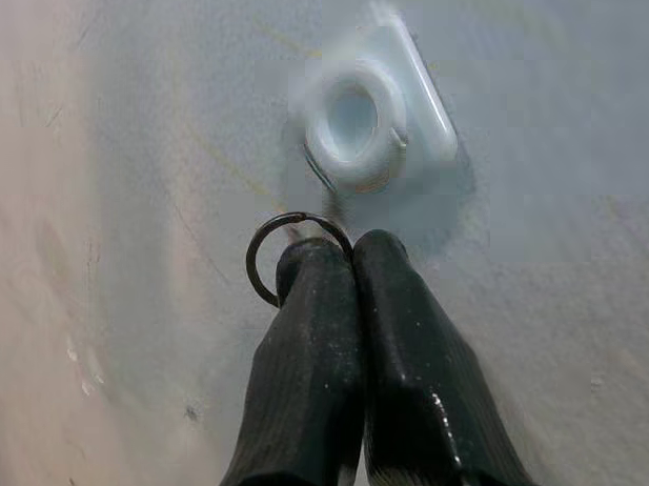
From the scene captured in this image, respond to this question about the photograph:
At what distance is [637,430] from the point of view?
84 millimetres

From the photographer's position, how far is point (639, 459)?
85mm

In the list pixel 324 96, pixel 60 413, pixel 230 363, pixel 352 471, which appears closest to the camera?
pixel 352 471

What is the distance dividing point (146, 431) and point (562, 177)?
236 mm

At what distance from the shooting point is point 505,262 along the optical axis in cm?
9.4

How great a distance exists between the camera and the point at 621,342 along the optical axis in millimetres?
83

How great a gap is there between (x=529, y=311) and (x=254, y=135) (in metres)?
0.097

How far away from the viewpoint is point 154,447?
0.226 metres

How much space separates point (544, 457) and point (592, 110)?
0.076 meters

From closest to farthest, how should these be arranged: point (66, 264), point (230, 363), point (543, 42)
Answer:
point (543, 42) → point (230, 363) → point (66, 264)

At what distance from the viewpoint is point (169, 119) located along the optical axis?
6.65 inches

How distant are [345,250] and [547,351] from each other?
0.052m

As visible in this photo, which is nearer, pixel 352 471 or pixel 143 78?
pixel 352 471

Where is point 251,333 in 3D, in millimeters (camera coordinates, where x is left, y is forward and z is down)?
(27, 156, 34)

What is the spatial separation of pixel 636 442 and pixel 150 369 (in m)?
0.200

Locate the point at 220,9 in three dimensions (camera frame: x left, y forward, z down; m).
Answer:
(0.035, 0.141, -0.078)

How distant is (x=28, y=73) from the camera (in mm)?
272

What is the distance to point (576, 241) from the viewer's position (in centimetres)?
8.5

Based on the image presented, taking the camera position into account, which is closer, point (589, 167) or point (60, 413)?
point (589, 167)

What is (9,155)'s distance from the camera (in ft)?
1.075

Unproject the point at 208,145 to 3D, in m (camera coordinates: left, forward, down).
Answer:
(0.043, 0.155, -0.036)

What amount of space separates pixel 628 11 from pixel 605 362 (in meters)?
0.066

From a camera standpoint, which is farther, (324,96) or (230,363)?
(230,363)
